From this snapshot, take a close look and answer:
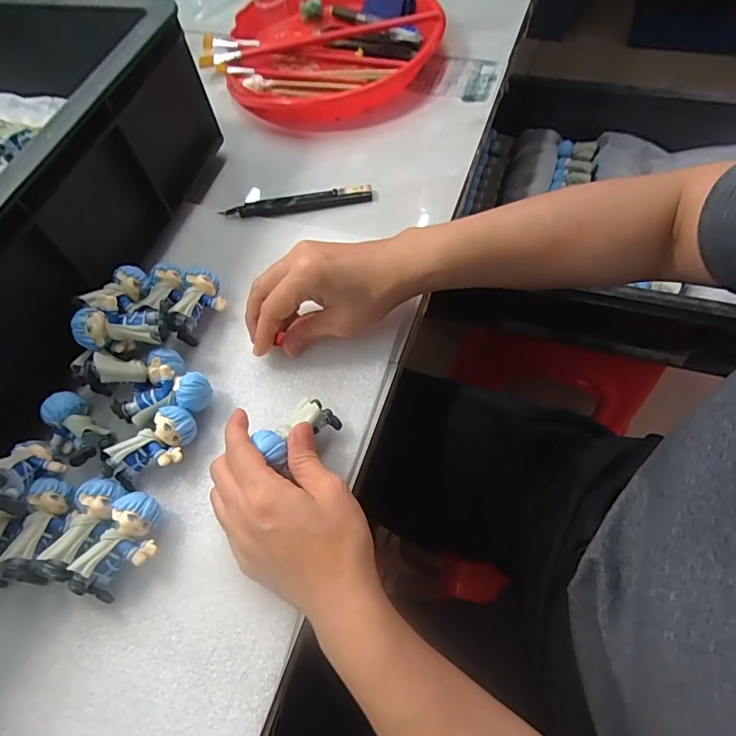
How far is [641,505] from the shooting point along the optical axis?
1.081 ft

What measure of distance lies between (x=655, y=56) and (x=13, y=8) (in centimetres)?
254.2

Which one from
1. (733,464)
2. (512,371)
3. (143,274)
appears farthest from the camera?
(512,371)

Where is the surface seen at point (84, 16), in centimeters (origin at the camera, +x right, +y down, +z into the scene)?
(-24.1, -29.5, 40.2)

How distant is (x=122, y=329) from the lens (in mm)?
312

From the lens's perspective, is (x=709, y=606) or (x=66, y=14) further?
(x=66, y=14)

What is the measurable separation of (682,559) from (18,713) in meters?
0.370

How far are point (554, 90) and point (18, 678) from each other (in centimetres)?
93.6

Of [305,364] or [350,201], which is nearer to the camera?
[305,364]

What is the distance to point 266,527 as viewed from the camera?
0.756ft

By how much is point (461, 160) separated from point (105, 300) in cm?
34.0

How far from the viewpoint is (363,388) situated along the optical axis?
32.6 centimetres

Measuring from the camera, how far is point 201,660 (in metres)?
0.243

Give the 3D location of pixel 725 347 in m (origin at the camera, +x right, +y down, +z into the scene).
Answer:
(0.433, -0.023, 0.571)

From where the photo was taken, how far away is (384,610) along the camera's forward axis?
22.4 cm

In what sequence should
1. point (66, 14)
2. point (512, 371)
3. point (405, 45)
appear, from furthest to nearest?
point (512, 371)
point (405, 45)
point (66, 14)

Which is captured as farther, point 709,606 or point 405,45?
point 405,45

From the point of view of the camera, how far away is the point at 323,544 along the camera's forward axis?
227mm

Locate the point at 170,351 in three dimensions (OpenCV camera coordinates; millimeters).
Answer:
(-143, -10, 326)

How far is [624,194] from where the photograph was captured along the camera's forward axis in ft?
1.043

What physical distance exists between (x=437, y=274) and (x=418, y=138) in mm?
235

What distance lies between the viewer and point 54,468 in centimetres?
28.3

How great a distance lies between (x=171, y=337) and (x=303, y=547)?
20.7cm
